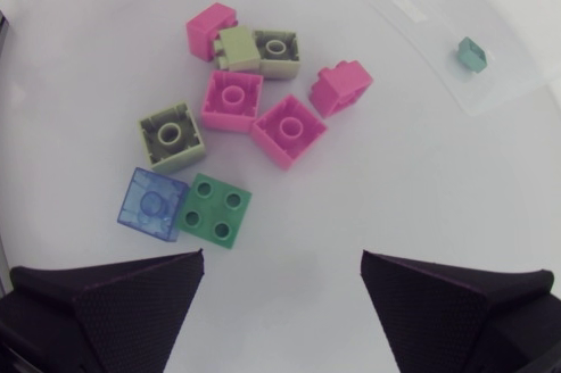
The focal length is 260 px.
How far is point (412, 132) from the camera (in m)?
0.184
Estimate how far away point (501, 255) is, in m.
0.181
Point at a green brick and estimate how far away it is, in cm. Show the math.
Position in the image: (216, 202)
Endpoints: (185, 199), (241, 221)
Size in the image = sqrt((241 - 185)**2 + (221 - 199)**2) = 60 px
Real size ~ 3.1 cm
Depth = focal length * real size / size in the image = 260 * 3.1 / 60 = 13.4 cm
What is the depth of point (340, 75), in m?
0.146
